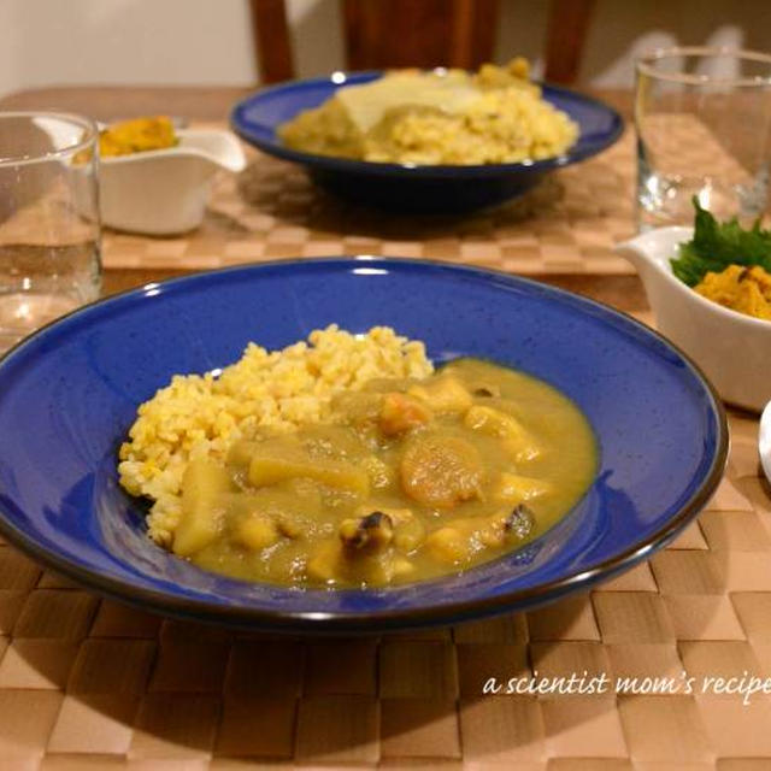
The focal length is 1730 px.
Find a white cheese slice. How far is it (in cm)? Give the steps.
Position in the image: (406, 94)
Opposite edges: (342, 104), (477, 89)
Span in the image = sqrt((477 - 342)**2 + (104 - 89)**2) = 136 px
Real span ~ 7.8 cm
Distance from the camera = focal length * real span / span in the image = 1730 * 7.8 / 136 = 99.2 cm
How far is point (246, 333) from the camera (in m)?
0.748
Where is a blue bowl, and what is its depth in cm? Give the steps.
Position in the image: (415, 177)
Opposite edges: (234, 127), (613, 141)
Span in the image = sqrt((613 - 234)**2 + (141 - 127)**2) = 379 px
Real span ~ 20.5 cm
Distance from the camera = focal length * real span / span in the image = 1730 * 20.5 / 379 = 93.6 cm
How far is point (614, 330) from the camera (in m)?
0.712
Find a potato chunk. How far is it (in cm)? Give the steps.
Position in the image: (305, 468)
Opposite edges: (251, 463), (369, 480)
Span in the image = sqrt((369 - 251)**2 + (480 - 463)**2) = 119 px
Real span ~ 4.4 cm
Distance from the camera = focal length * real span / span in the image = 1730 * 4.4 / 119 = 64.0 cm
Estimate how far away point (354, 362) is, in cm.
72.3
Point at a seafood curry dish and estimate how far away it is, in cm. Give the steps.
Position in the image: (384, 478)
Opposite edges: (157, 525), (590, 439)
Span in the image = sqrt((590 - 157)**2 + (525 - 439)**2) = 441 px
Real span ~ 16.5 cm
Distance from the camera = focal length * real span / span in the image = 1730 * 16.5 / 441 = 64.7 cm
